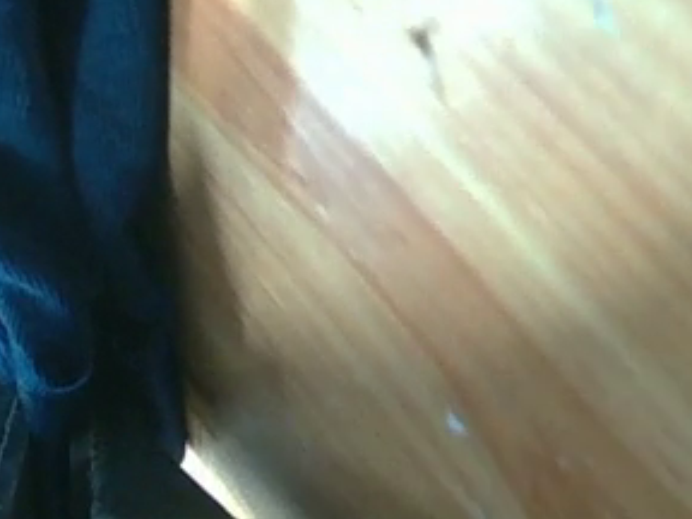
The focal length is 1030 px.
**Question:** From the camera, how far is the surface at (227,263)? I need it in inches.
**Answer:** 3.9 in.

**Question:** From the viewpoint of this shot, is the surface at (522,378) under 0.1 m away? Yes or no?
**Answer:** Yes.

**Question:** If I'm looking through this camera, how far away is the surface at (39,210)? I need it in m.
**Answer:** 0.098 m.

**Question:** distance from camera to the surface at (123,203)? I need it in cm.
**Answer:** 10.0 cm.

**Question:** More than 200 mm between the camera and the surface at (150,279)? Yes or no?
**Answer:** No.

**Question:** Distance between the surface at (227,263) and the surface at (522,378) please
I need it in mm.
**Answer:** 39 mm.

